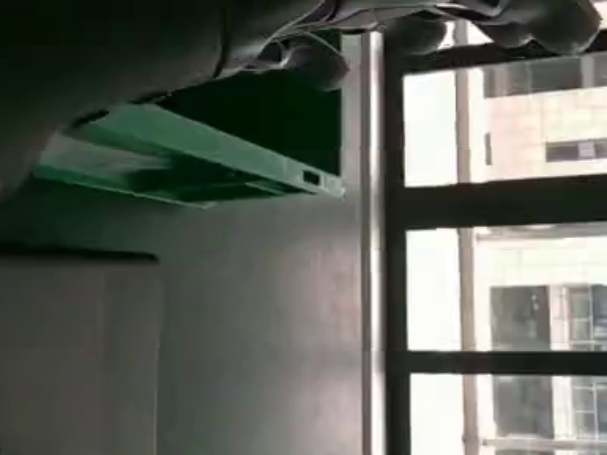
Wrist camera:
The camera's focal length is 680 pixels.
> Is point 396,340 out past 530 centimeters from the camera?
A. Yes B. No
B. No
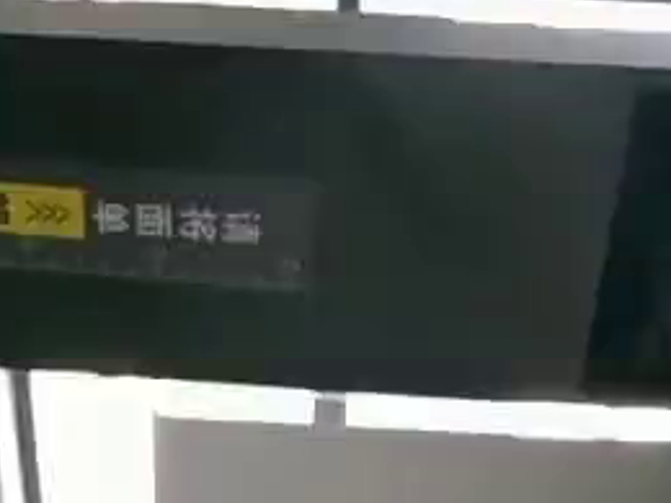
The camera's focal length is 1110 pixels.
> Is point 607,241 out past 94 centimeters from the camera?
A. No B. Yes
A. No
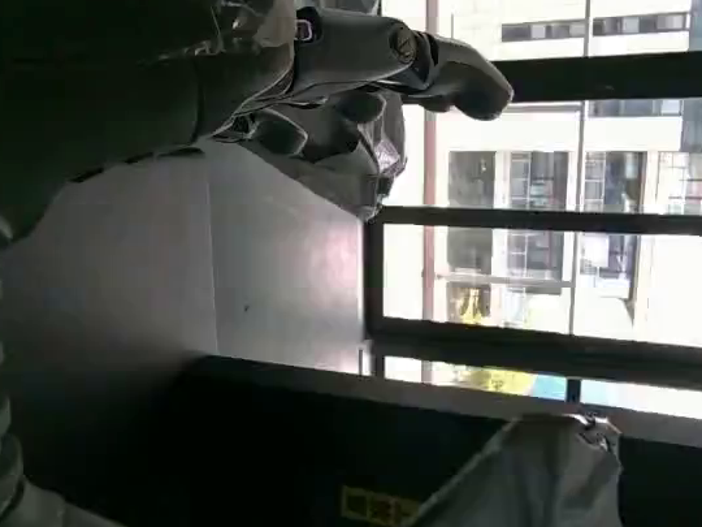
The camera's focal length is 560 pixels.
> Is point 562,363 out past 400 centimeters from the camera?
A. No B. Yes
A. No
